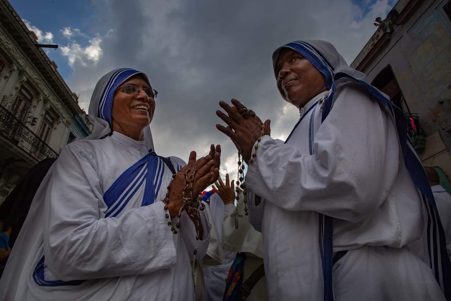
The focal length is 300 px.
Measure the width of the rosary at [190, 210] from the image. Answer in a sentence.
Answer: It's about 96 mm across.
closest to cam between the rosary at [190, 210] and the eyeglasses at [138, 90]? Answer in a sentence.
Answer: The rosary is nearer.
In the actual world, the rosary at [190, 210] is how far from the eyeglasses at [138, 90]? Tell me briefly.
Answer: ~417 mm
